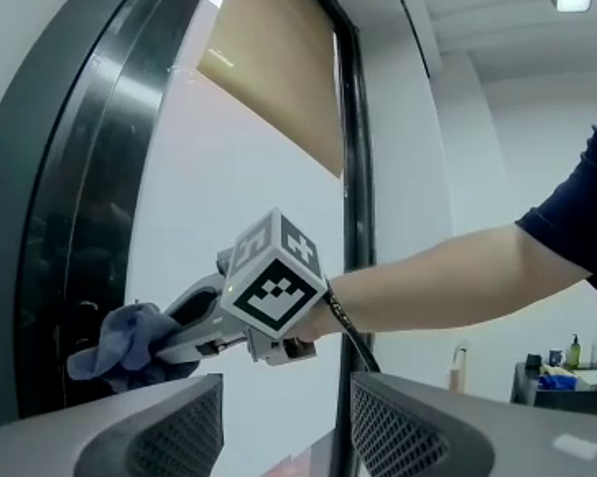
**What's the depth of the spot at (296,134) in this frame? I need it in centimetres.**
I'd say 64.9cm.

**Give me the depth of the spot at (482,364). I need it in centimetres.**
104.3cm from the camera.

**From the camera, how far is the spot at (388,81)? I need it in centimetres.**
About 107.2cm from the camera.

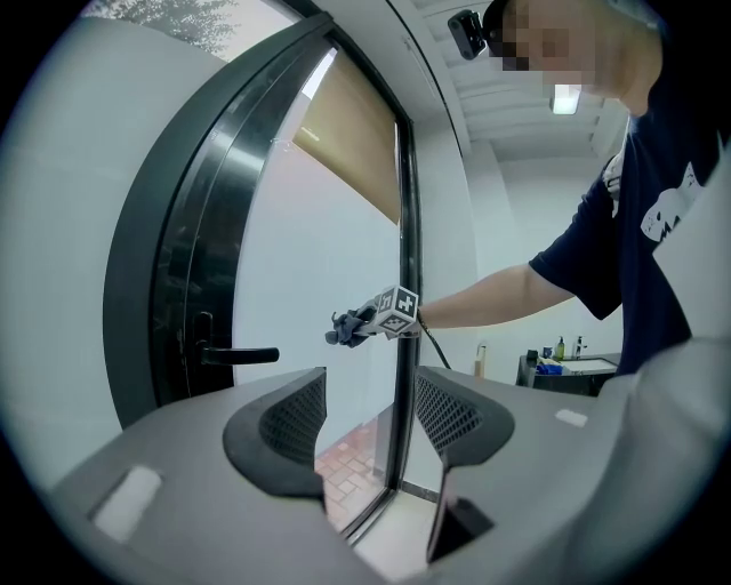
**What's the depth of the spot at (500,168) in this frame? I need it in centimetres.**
I'd say 129.8cm.

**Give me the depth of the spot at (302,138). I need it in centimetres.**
34.4cm from the camera.

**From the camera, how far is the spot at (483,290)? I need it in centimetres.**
About 31.5cm from the camera.

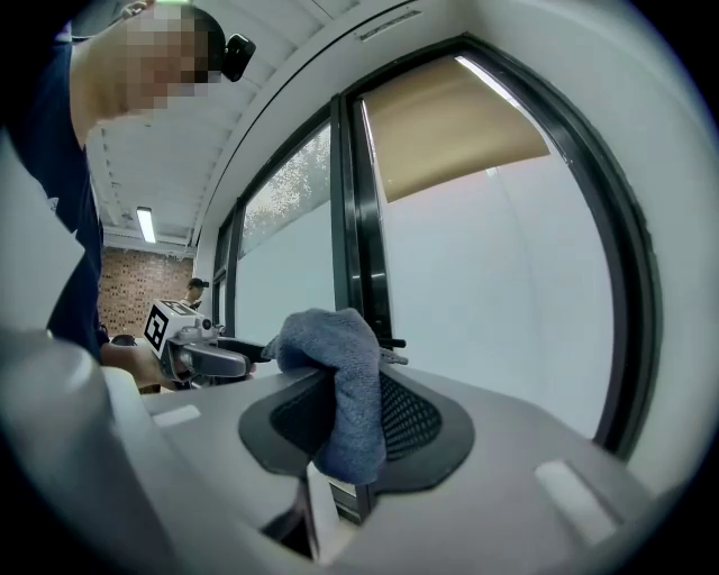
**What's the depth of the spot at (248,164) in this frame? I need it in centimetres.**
I'd say 129.0cm.

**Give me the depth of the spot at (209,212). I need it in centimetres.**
182.1cm from the camera.

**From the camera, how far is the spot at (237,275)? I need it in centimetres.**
About 153.8cm from the camera.

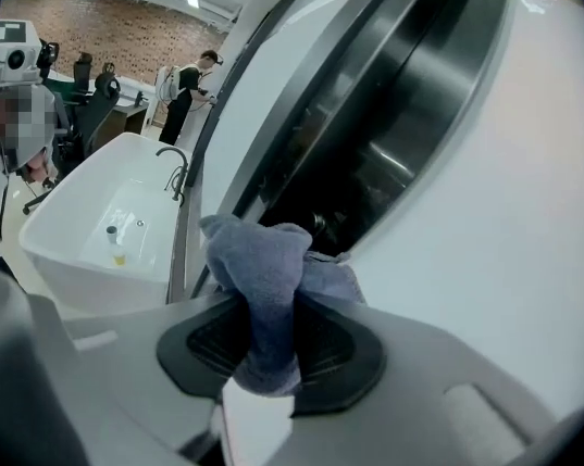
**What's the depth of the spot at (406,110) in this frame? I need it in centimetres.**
I'd say 10.4cm.

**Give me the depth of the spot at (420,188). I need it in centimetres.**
11.0cm from the camera.

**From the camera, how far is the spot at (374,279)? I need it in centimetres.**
About 13.4cm from the camera.

